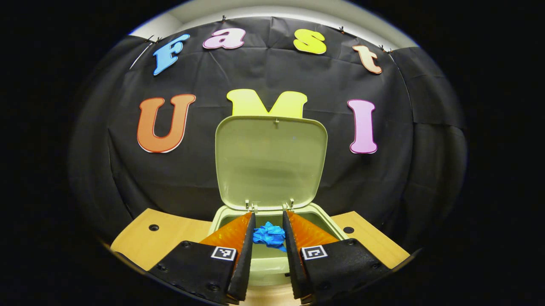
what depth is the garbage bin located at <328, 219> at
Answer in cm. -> 19.7 cm
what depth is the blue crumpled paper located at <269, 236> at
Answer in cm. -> 11.0 cm
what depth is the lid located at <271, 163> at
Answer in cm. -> 20.4 cm
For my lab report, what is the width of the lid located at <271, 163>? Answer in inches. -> 6.7 in
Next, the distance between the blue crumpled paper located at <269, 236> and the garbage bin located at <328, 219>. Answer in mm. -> 137 mm
